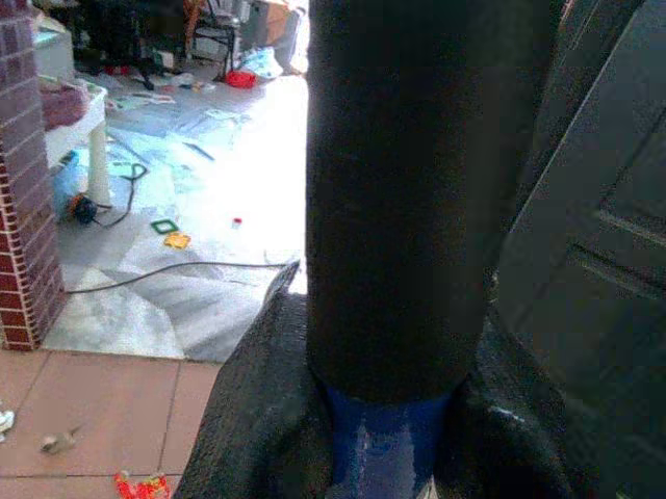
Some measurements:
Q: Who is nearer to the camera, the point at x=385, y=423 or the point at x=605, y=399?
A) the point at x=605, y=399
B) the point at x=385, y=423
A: B) the point at x=385, y=423
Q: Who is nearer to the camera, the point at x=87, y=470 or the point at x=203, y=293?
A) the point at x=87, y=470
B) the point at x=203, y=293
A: A) the point at x=87, y=470
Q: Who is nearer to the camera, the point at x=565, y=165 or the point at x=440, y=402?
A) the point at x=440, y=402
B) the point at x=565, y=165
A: A) the point at x=440, y=402
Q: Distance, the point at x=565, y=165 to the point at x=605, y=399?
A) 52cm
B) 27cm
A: A) 52cm
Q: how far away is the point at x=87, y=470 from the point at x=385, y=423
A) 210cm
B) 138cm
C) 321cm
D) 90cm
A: D) 90cm
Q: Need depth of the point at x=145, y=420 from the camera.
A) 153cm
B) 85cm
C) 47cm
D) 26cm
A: B) 85cm
